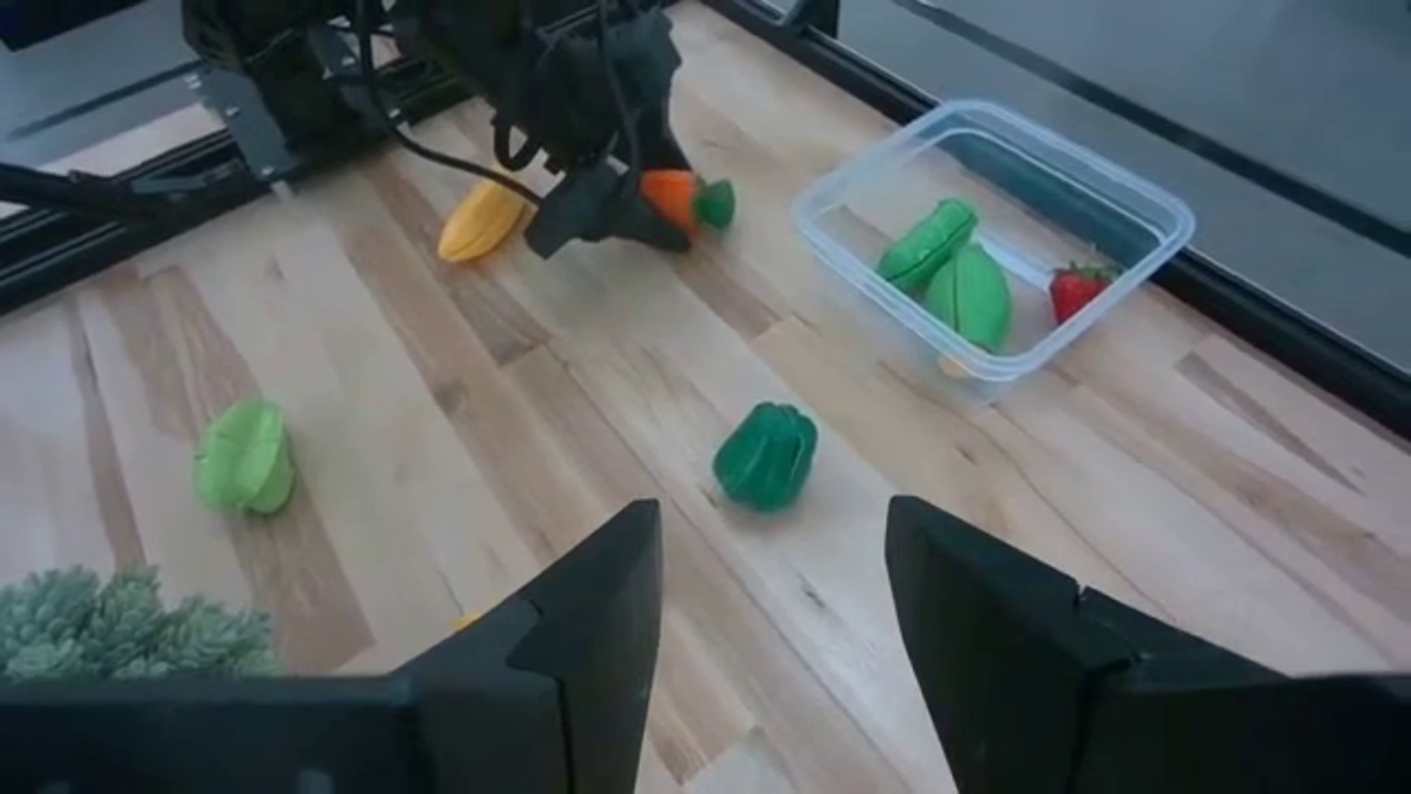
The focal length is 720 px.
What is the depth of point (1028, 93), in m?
1.95
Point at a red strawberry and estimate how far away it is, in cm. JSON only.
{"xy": [1070, 276], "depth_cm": 41.9}
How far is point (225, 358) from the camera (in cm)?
48.1
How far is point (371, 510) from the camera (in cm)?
40.5
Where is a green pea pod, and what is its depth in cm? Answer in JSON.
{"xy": [966, 294], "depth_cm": 39.5}
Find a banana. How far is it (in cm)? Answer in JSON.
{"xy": [481, 221], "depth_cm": 50.2}
